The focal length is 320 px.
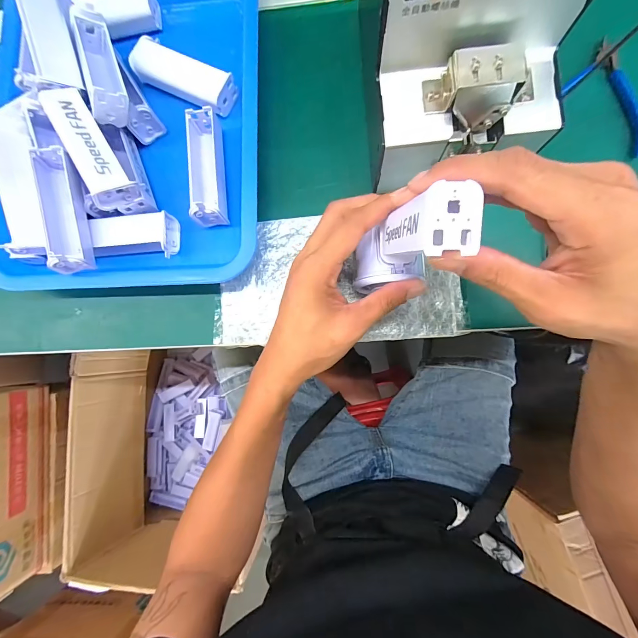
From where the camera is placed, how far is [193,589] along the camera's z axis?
0.28 metres

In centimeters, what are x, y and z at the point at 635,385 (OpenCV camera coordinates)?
(19.3, 4.1, 19.8)

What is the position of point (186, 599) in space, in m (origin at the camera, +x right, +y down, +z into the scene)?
(-0.110, 0.233, 0.270)

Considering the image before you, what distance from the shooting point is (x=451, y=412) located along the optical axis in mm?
484

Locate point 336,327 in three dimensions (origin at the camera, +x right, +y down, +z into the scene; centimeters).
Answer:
(1.3, 0.6, 23.8)

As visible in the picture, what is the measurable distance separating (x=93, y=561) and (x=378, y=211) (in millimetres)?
882

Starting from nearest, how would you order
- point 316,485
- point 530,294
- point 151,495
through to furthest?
point 530,294, point 316,485, point 151,495

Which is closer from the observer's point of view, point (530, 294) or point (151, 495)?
point (530, 294)

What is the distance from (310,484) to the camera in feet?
1.42

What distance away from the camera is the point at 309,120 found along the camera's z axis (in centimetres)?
34.1

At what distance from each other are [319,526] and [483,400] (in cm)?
29.0

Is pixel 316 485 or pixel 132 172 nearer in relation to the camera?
pixel 132 172

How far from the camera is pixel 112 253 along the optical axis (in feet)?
1.02

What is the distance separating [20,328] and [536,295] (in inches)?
17.59

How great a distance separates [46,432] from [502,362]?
3.020 feet

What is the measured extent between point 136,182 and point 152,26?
0.19 m

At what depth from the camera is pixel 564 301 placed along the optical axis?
16.2 centimetres

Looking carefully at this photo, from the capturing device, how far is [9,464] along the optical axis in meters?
0.62

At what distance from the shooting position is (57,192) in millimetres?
293

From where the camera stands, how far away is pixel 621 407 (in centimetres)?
21.7

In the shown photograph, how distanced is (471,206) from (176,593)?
1.193 ft

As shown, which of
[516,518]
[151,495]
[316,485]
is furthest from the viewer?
[151,495]

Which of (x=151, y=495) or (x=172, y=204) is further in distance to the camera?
(x=151, y=495)
